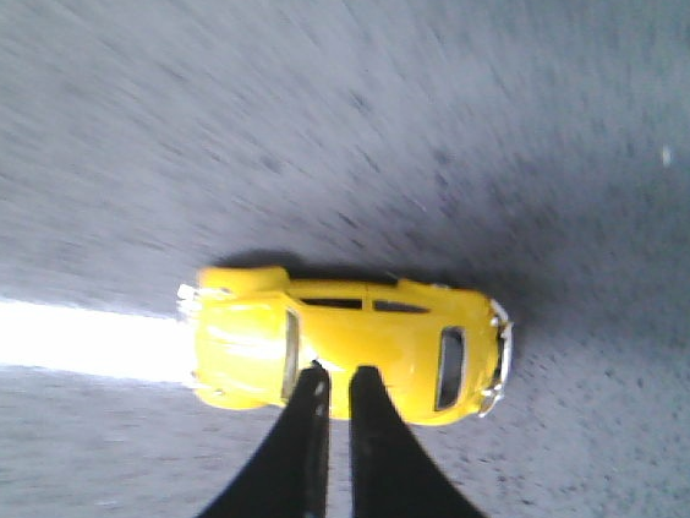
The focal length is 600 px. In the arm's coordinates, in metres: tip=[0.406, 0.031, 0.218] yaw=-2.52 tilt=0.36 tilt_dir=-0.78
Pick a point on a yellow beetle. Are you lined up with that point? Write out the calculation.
Yellow beetle: pixel (436, 341)
Where the gripper would land: (348, 348)
Offset right in the image ~ 0.027 m
Offset up in the image ~ 0.002 m
Image right, in the arm's axes = (cos(yaw), sin(yaw)) = (cos(-2.52), sin(-2.52)) = (-0.813, -0.582)
Image up, in the arm's axes = (-sin(yaw), cos(yaw)) = (0.582, -0.813)
Move = offset right * image right + offset up * image up = 0.027 * (-0.813, -0.582) + 0.002 * (0.582, -0.813) = (-0.021, -0.017) m
New position = tip + move = (0.406, 0.031) + (-0.021, -0.017) = (0.385, 0.014) m
Distance to move = sqrt((-0.021)**2 + (-0.017)**2) = 0.027 m
Lined up (within 0.02 m)? 0.027 >= 0.02, so no
